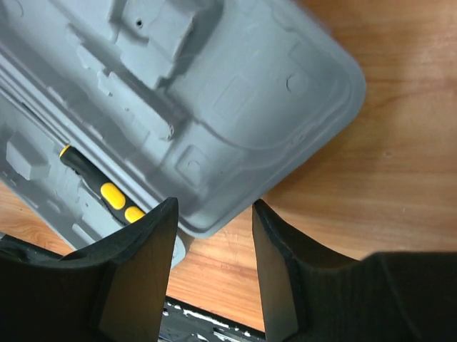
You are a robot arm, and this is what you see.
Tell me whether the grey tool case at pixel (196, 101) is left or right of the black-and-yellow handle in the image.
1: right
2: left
1: right
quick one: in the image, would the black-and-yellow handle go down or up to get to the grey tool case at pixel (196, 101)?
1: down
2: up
2: up
